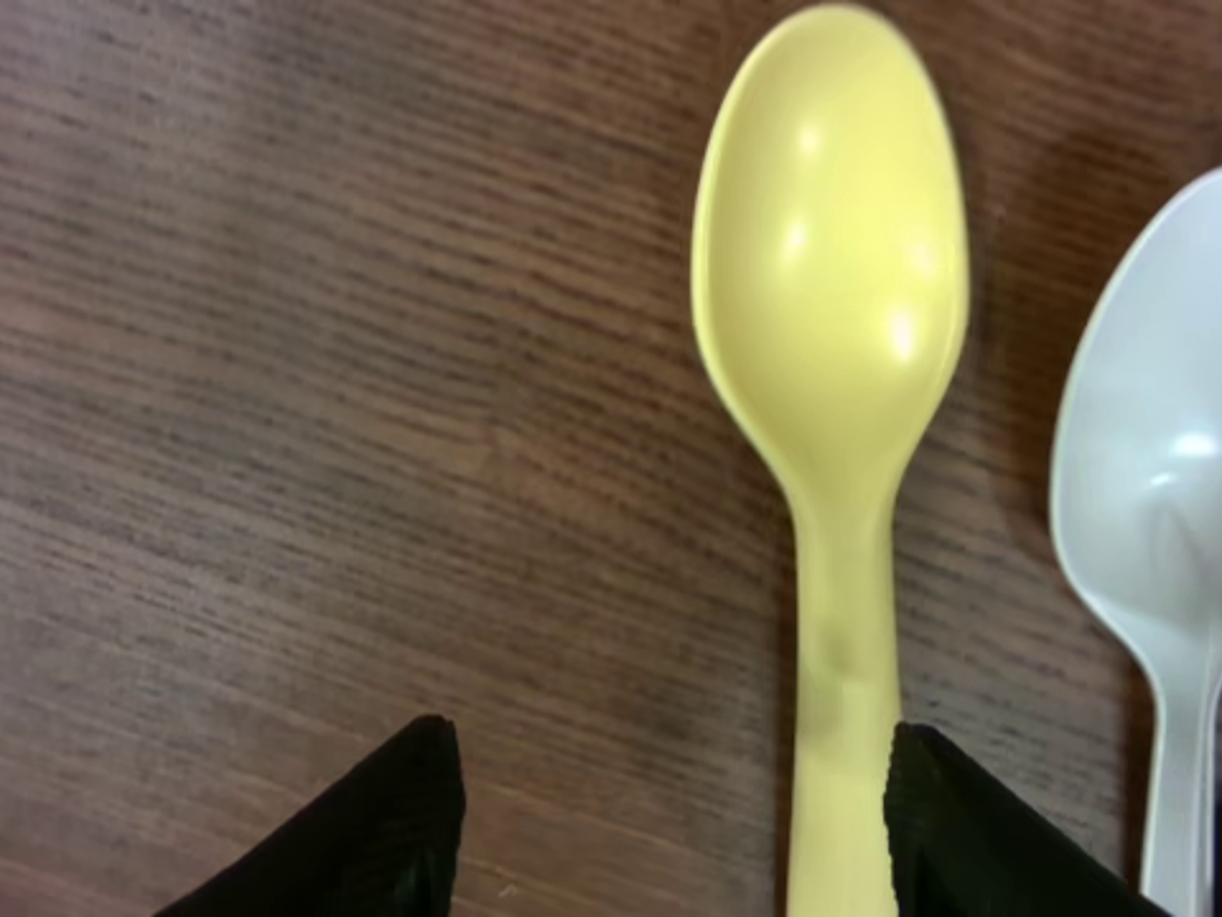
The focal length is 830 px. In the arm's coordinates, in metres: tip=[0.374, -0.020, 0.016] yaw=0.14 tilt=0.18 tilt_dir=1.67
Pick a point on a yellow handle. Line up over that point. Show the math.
Yellow handle: at (836, 699)
Spot straight below the gripper: (670, 646)
Gap right in the image ~ 0.023 m
Gap up in the image ~ -0.004 m
Image right, in the arm's axes = (cos(yaw), sin(yaw)) = (cos(0.14), sin(0.14)) = (0.990, 0.140)
Image up, in the arm's axes = (-sin(yaw), cos(yaw)) = (-0.140, 0.990)
Move = gap right * image right + gap up * image up = 0.023 * (0.990, 0.140) + (-0.004) * (-0.140, 0.990) = (0.023, -0.001) m
Target = tip + move = (0.374, -0.020) + (0.023, -0.001) = (0.397, -0.021) m
Length of the move = sqrt(0.023**2 + (-0.001)**2) = 0.023 m
Lined up already (within 0.02 m)? 0.023 >= 0.02, so no
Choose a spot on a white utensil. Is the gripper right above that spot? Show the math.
White utensil: at (1220, 393)
Spot straight below the gripper: (670, 646)
Gap right in the image ~ 0.065 m
Gap up in the image ~ 0.041 m
Image right, in the arm's axes = (cos(yaw), sin(yaw)) = (cos(0.14), sin(0.14)) = (0.990, 0.140)
Image up, in the arm's axes = (-sin(yaw), cos(yaw)) = (-0.140, 0.990)
Move = gap right * image right + gap up * image up = 0.065 * (0.990, 0.140) + 0.041 * (-0.140, 0.990) = (0.059, 0.050) m
Target = tip + move = (0.374, -0.020) + (0.059, 0.050) = (0.433, 0.030) m
Length of the move = sqrt(0.059**2 + 0.050**2) = 0.077 m
Lined up (within 0.02 m)? 0.077 >= 0.02, so no
